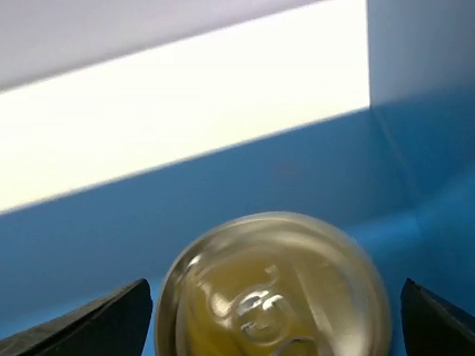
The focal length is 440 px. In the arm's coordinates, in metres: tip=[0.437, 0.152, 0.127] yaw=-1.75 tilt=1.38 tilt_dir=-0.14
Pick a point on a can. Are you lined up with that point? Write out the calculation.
Can: at (274, 324)
Spot straight below the gripper: (273, 293)
Gap right in the picture ≈ 0.011 m
Gap up in the picture ≈ -0.023 m
Picture right, in the arm's axes = (cos(yaw), sin(yaw)) = (cos(-1.75), sin(-1.75)) = (-0.178, -0.984)
Picture up, in the arm's axes = (-sin(yaw), cos(yaw)) = (0.984, -0.178)
Move = gap right × picture right + gap up × picture up = 0.011 × (-0.178, -0.984) + (-0.023) × (0.984, -0.178) = (-0.025, -0.007) m
New position = tip + move = (0.437, 0.152) + (-0.025, -0.007) = (0.412, 0.145) m
Length of the move = √((-0.025)² + (-0.007)²) = 0.026 m
Lined up (within 0.02 m)? 0.026 ≥ 0.02, so no
